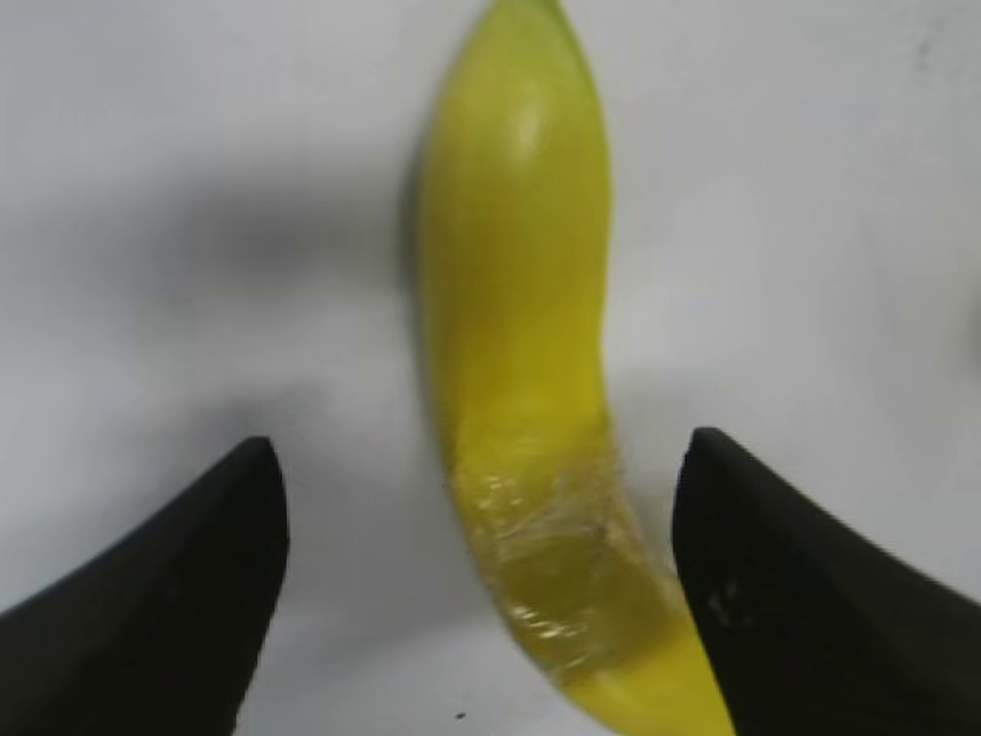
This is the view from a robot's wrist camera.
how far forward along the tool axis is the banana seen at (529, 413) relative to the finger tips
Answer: 1.7 centimetres.
